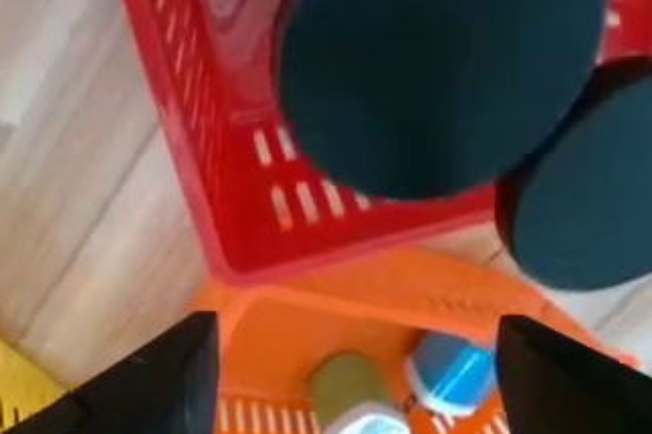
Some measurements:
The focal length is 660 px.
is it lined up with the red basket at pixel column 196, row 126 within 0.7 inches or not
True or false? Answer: False.
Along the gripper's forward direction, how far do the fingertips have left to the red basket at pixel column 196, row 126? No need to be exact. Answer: 0.05 metres.
